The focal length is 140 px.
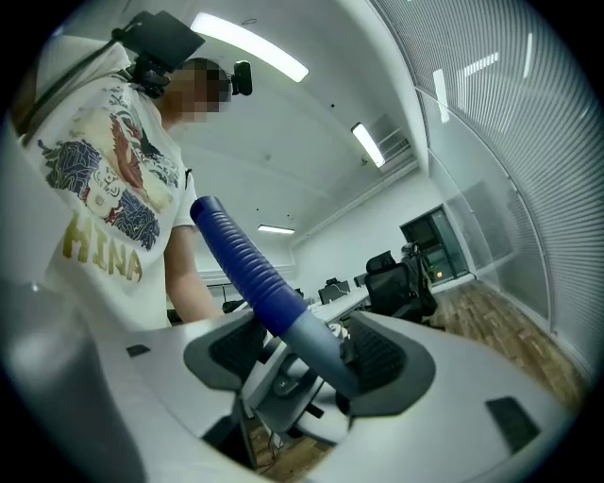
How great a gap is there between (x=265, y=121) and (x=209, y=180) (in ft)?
5.51

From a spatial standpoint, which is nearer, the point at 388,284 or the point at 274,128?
the point at 388,284

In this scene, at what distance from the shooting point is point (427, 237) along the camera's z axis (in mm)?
2958

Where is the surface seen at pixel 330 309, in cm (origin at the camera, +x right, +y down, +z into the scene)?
(30.5, 81.8, 160.6)

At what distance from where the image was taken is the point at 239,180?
9.412 feet

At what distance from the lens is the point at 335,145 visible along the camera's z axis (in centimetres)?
274.4

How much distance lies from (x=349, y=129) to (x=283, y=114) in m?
1.38

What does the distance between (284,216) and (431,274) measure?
4.62 metres

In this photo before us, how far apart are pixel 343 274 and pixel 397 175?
3191 mm

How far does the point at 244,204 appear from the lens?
3.62 metres

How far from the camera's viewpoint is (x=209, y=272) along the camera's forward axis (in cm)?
348.5

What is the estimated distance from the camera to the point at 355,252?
406.6cm

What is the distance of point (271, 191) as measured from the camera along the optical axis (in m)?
3.52

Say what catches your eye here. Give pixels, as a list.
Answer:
- ribbed blue grip [241, 255]

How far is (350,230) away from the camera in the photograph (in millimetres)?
4195

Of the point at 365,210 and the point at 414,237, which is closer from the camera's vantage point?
the point at 414,237

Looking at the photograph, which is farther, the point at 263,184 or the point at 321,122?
the point at 263,184

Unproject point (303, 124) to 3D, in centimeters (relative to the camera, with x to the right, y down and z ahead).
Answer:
(-3.8, -215.7, 215.8)
